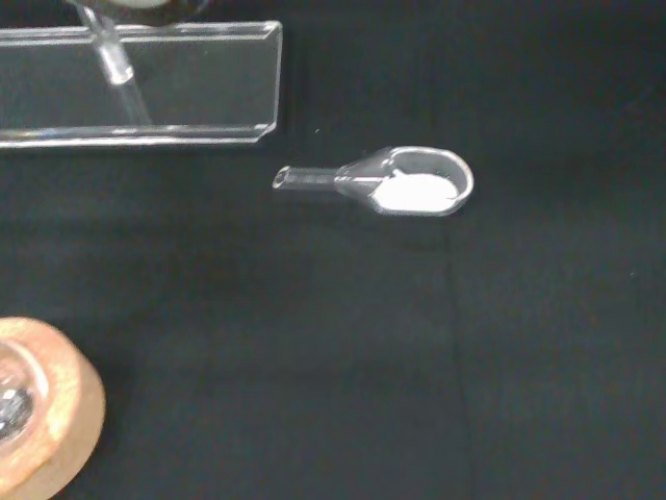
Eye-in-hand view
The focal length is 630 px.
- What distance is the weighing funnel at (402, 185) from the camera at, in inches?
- About 13.8 in from the camera.
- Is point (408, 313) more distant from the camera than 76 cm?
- No.
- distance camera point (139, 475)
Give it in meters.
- Depth: 0.278 m.
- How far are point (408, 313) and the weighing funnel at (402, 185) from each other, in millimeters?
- Close to 75 mm.
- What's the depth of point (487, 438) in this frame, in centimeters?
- 28.3 cm, roughly.
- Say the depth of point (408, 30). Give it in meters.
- Its depth is about 0.429 m.
